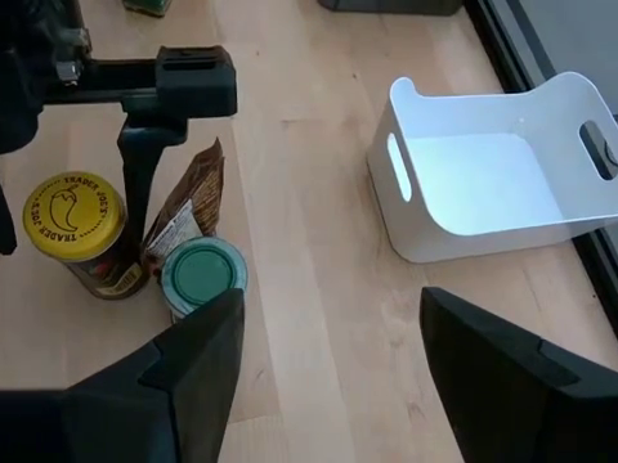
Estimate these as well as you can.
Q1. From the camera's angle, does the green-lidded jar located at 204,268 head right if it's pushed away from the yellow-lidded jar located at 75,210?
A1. yes

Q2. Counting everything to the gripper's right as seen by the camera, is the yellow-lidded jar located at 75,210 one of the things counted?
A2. no

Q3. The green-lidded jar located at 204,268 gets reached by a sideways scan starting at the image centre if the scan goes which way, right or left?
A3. left

